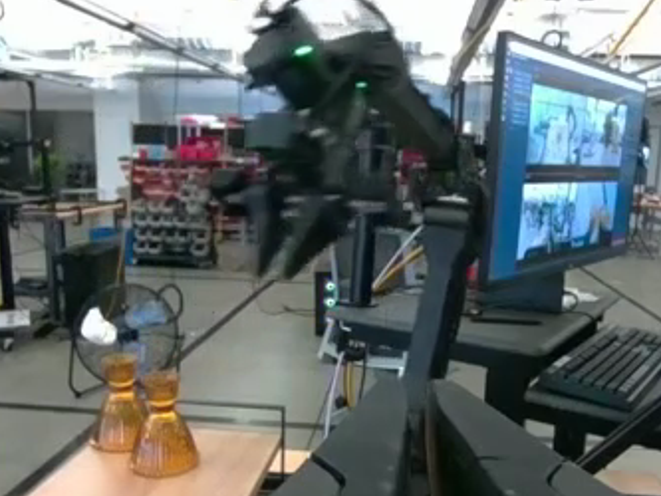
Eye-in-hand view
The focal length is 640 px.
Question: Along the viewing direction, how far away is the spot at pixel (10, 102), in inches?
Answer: 174.8

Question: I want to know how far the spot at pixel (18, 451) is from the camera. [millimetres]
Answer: 2246

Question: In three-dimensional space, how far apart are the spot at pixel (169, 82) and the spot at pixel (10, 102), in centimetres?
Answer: 106.9

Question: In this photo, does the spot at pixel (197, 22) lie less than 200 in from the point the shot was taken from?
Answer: yes

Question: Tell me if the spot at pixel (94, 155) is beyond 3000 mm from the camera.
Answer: yes

